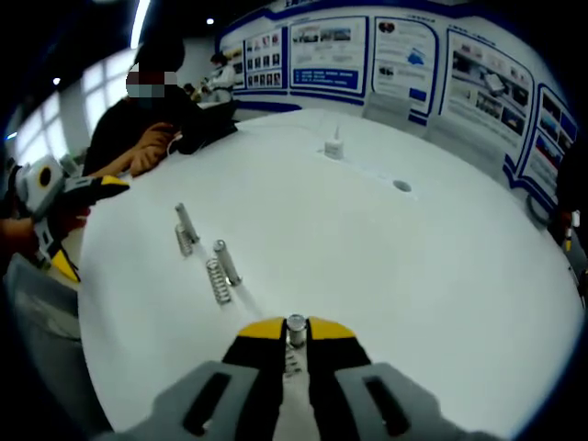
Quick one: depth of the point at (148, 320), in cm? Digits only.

14.5

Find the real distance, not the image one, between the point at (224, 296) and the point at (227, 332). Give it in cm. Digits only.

3.8

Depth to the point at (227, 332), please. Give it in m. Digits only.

0.150

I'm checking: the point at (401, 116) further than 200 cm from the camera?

no

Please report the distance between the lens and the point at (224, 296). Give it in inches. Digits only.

7.0

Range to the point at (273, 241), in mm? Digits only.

234

